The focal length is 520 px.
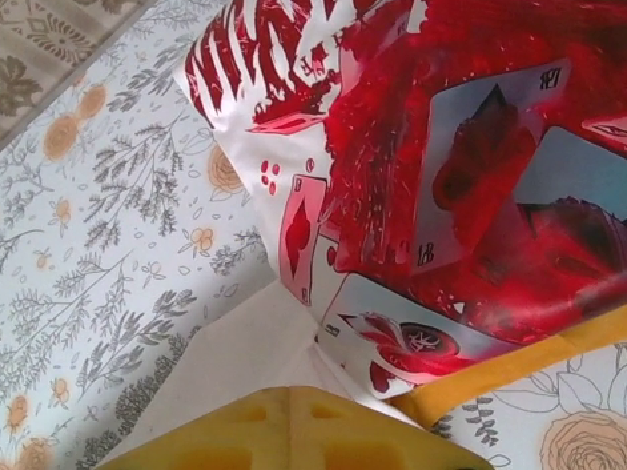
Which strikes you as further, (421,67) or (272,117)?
(272,117)

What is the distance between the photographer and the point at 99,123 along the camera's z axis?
0.390 metres

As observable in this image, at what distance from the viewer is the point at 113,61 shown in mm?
399

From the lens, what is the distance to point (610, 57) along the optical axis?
16.1 cm

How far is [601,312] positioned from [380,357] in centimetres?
7.8

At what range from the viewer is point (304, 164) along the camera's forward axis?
22.9cm

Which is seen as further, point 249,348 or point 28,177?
point 28,177

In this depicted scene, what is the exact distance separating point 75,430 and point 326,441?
0.314 m

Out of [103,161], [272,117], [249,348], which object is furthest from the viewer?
[103,161]

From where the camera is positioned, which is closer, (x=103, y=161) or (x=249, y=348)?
(x=249, y=348)

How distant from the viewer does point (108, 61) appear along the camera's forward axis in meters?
0.403

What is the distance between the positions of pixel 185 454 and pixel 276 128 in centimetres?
18.5

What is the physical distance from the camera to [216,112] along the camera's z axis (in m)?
0.258

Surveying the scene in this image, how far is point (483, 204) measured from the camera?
0.582ft

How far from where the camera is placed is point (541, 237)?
17.0 centimetres

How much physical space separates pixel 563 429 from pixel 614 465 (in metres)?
0.020

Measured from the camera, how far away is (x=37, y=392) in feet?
1.150

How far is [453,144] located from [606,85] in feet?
0.159

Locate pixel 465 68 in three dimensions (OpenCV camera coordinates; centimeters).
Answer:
(5.3, -5.9, 18.3)

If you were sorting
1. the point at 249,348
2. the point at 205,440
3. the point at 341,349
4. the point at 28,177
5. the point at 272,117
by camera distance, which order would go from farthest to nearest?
the point at 28,177
the point at 249,348
the point at 272,117
the point at 341,349
the point at 205,440

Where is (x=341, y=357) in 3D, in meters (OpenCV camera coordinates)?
(0.011, 0.050, 0.218)

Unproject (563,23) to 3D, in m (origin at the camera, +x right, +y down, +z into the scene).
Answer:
(0.081, -0.069, 0.169)
